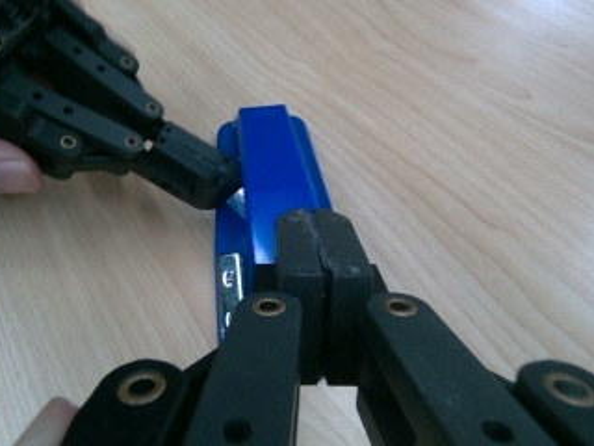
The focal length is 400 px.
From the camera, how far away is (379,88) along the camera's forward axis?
0.252 meters

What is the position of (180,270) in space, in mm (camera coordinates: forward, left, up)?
(180, 53, -21)

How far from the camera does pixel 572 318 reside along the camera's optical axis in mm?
173

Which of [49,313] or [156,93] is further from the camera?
[156,93]

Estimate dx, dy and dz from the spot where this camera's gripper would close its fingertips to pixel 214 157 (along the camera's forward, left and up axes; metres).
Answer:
(0.054, 0.038, 0.034)

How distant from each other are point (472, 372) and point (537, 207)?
0.177m

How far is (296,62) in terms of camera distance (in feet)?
0.865

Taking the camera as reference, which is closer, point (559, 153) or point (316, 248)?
point (316, 248)

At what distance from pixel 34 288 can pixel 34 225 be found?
0.116 feet

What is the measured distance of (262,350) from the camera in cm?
6.0

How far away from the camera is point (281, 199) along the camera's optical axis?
5.09 inches

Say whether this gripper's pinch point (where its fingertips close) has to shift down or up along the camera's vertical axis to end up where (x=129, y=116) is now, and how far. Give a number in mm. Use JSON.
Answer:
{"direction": "up", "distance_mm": 50}

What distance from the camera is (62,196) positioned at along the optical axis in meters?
0.201

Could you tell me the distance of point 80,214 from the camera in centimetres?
19.5

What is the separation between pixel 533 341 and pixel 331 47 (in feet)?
0.691

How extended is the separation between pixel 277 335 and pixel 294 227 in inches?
1.38

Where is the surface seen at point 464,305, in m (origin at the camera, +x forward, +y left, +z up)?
(0.175, -0.071, -0.035)

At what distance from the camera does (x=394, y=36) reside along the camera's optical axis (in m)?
0.282

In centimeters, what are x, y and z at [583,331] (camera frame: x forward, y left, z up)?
(17.0, -11.8, -4.5)

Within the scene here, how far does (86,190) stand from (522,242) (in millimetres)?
216

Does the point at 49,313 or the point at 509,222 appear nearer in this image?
the point at 49,313

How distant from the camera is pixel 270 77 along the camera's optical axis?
0.255m

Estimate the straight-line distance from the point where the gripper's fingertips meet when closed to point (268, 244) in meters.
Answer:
0.012

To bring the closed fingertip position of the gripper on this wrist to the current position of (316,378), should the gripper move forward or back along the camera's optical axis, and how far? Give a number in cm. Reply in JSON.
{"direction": "back", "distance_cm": 3.3}

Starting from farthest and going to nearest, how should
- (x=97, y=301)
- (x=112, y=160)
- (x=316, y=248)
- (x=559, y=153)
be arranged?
(x=559, y=153) > (x=97, y=301) > (x=112, y=160) > (x=316, y=248)

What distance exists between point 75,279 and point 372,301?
0.153 meters

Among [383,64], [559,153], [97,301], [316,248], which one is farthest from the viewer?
[383,64]
